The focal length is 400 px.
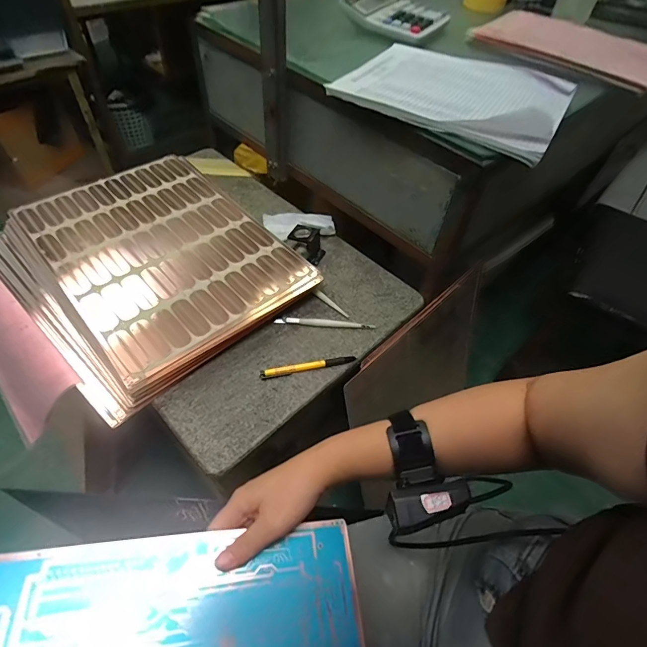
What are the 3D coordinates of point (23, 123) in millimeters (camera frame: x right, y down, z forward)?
(-929, -618, 1225)

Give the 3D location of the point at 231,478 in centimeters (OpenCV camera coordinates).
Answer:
(-19.1, 32.0, 81.8)

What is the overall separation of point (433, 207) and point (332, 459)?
1.201ft

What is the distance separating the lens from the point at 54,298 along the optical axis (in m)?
0.563

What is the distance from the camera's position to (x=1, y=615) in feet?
0.921

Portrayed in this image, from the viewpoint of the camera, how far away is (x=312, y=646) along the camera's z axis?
0.317 metres

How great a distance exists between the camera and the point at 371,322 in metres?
0.603

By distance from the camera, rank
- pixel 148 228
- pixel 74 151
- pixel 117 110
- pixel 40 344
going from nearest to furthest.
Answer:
1. pixel 40 344
2. pixel 148 228
3. pixel 74 151
4. pixel 117 110

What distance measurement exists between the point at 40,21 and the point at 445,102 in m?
1.195

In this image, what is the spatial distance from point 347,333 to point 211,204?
33.9 cm

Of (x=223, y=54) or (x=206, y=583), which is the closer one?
(x=206, y=583)

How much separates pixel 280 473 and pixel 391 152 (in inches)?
17.38

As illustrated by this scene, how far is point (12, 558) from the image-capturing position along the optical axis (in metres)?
0.299

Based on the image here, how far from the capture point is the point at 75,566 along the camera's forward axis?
308mm

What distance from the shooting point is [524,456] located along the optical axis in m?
0.329

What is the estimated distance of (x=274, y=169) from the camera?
0.744m

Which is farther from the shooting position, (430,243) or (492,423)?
(430,243)

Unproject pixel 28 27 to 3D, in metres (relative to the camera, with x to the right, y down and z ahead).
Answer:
(-0.793, -0.795, 1.061)

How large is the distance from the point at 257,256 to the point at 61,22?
107.0 centimetres

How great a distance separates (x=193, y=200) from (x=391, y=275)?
14.76 inches

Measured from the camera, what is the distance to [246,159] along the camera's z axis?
45.71 inches

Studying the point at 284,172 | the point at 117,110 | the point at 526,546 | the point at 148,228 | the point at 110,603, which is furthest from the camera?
the point at 117,110

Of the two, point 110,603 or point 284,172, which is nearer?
point 110,603
